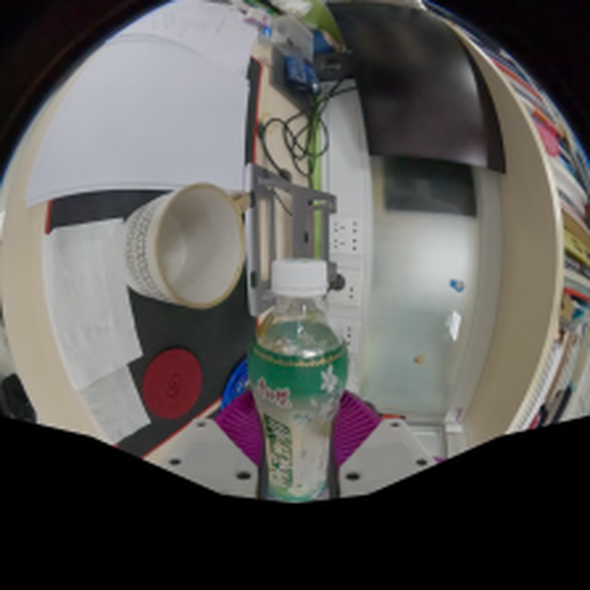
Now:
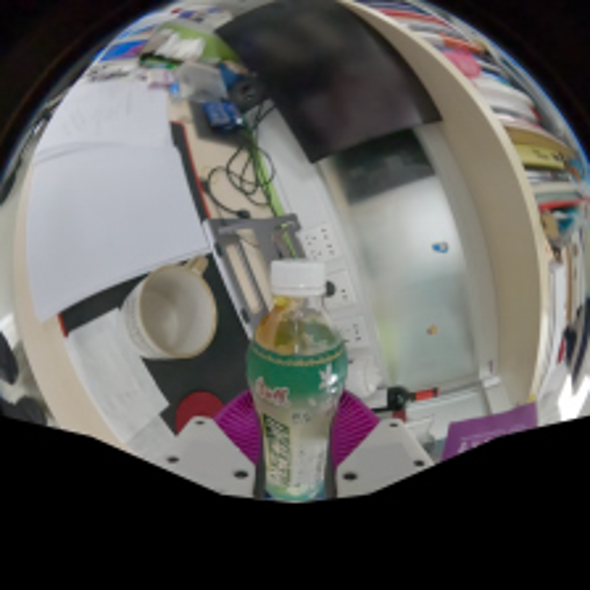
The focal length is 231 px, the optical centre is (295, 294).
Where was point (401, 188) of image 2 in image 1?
[443, 216]
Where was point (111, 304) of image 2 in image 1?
[117, 211]
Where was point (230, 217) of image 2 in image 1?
[273, 171]
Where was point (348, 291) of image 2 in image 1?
[356, 292]
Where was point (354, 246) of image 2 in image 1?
[377, 250]
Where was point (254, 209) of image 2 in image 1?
[295, 174]
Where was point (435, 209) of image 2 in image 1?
[466, 249]
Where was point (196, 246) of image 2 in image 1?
[231, 185]
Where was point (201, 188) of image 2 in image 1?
[256, 131]
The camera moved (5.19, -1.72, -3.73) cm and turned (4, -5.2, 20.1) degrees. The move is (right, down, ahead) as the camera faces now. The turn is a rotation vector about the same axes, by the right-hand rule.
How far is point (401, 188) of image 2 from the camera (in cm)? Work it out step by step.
Match in image 1: (443, 216)
Lens distortion: too large to triangulate
Depth by eye: about 43.9 cm
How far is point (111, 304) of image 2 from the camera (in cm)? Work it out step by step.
Match in image 1: (117, 211)
Lens distortion: too large to triangulate
Depth by eye: about 19.4 cm
